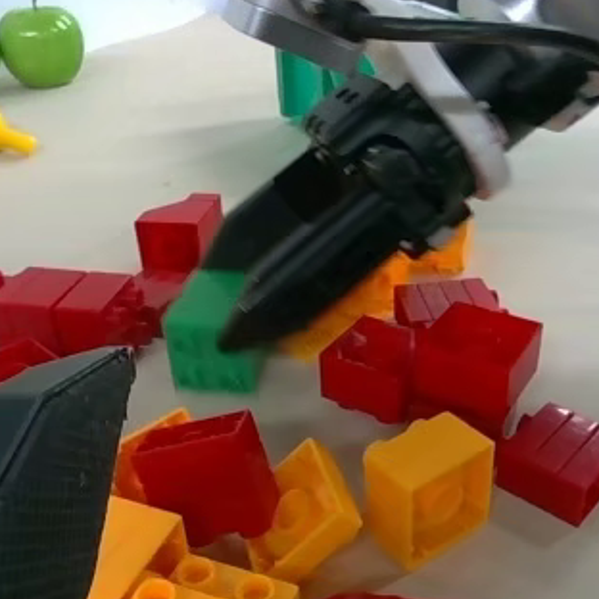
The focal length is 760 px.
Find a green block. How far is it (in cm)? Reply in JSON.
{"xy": [196, 317], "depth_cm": 26.3}
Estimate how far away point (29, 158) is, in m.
0.51
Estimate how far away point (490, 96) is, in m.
0.25
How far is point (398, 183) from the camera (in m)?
0.24
